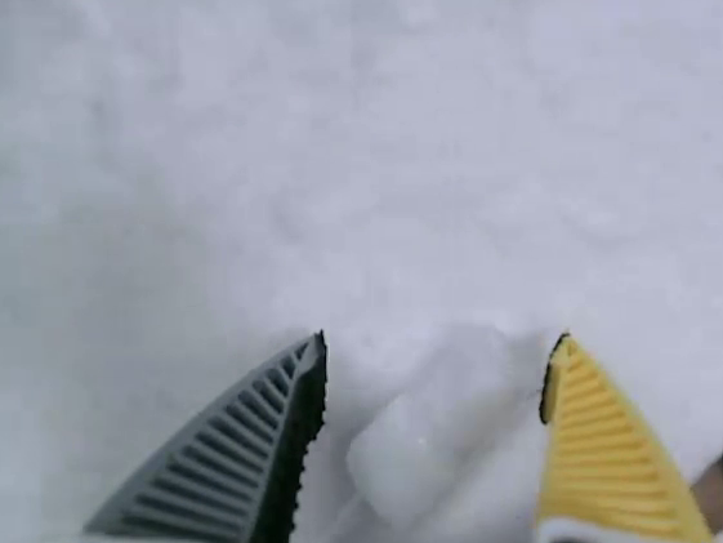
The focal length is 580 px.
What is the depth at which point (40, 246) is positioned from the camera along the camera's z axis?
0.508 feet

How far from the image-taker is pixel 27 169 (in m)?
0.148

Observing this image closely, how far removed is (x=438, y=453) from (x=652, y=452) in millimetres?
64

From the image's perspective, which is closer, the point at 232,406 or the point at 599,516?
the point at 599,516

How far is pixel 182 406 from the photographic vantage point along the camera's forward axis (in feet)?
0.539

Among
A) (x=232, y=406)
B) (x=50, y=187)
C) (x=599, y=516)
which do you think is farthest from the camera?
(x=50, y=187)

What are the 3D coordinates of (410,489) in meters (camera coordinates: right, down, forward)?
(0.013, 0.056, 0.151)

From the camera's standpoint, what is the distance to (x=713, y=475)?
14.7 centimetres

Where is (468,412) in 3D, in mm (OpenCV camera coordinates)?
(27, 35, 146)

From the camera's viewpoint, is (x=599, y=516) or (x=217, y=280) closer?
(x=599, y=516)

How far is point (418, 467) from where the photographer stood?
5.87 inches

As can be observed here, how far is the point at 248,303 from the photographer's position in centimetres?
15.1

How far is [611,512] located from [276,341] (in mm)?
93

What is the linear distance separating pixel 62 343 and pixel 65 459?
0.039 m

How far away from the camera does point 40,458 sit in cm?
17.8

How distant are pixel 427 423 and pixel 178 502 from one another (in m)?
0.074

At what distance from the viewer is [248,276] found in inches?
5.86

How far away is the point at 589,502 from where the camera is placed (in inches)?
3.36

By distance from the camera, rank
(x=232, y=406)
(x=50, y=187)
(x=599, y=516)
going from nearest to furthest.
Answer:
(x=599, y=516) → (x=232, y=406) → (x=50, y=187)

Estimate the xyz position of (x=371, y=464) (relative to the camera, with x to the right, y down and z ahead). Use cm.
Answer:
(0.3, 5.0, 15.2)

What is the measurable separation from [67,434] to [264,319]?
7.4cm

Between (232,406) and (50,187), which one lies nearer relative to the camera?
(232,406)

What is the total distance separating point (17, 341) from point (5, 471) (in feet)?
0.154
